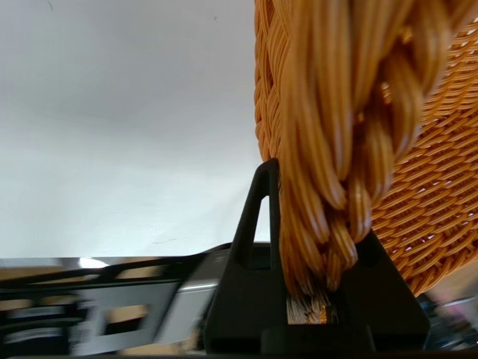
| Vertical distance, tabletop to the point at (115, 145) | 0.000 m |
